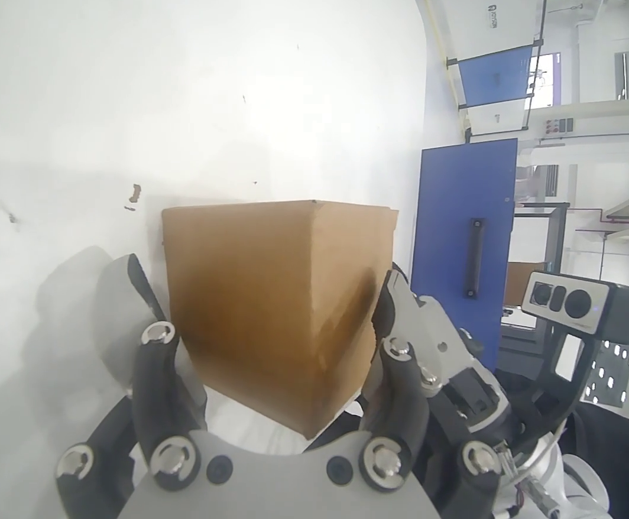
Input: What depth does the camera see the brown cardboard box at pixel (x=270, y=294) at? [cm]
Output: 9.8
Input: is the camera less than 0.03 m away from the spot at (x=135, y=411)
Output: No.
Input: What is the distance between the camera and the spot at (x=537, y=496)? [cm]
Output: 16.6
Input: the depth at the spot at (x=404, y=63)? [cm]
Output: 42.6
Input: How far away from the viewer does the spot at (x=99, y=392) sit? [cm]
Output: 10.2
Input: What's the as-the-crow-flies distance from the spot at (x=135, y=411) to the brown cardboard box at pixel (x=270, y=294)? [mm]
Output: 53
